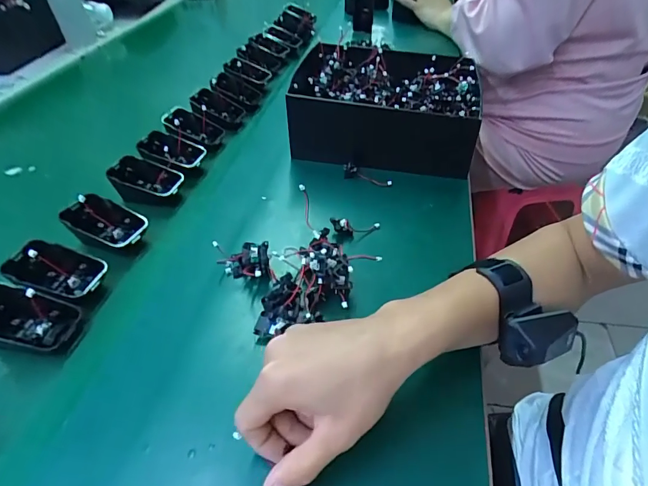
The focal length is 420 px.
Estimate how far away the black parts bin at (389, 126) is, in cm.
57.9
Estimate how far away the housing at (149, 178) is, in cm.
47.5
